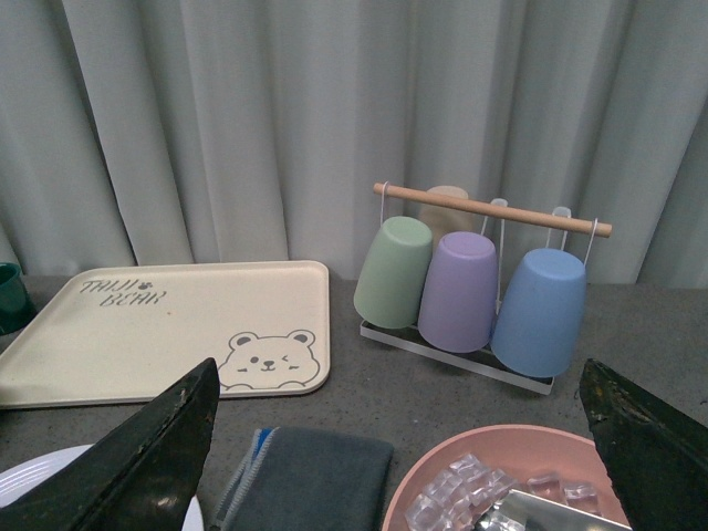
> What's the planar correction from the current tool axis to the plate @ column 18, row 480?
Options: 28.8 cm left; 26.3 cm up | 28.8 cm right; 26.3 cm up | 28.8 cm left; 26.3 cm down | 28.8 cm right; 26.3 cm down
28.8 cm left; 26.3 cm down
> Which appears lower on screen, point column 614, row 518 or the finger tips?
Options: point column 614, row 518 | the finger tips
point column 614, row 518
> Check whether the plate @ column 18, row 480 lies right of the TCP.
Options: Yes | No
No
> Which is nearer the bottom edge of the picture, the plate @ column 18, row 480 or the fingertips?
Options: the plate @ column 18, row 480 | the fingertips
the plate @ column 18, row 480
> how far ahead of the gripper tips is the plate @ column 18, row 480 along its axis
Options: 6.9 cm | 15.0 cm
15.0 cm
